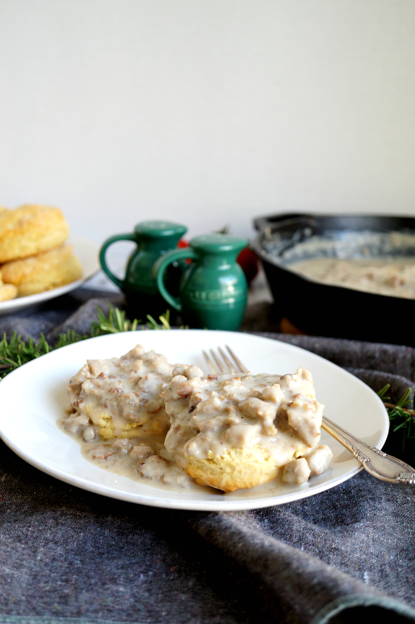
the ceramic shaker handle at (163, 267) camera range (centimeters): 63.1
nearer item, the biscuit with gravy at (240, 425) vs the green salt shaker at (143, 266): biscuit with gravy
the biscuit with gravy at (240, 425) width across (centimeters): 7.9
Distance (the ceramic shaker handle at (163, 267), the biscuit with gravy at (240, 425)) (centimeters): 25.6
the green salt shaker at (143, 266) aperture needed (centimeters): 7.1
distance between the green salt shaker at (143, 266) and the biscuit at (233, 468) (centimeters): 31.6
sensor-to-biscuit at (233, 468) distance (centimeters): 39.8
